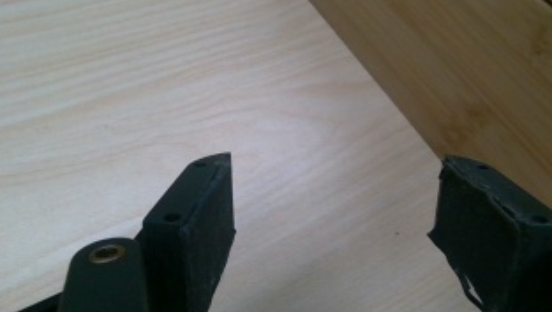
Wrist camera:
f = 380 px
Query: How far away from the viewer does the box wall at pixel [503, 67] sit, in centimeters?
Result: 11.2
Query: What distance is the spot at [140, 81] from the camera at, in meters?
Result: 0.173
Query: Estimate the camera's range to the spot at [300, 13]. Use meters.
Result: 0.201
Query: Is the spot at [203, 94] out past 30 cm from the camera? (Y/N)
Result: N.
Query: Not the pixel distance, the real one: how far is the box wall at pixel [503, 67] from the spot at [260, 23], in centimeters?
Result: 12.0
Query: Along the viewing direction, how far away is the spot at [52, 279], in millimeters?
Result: 128
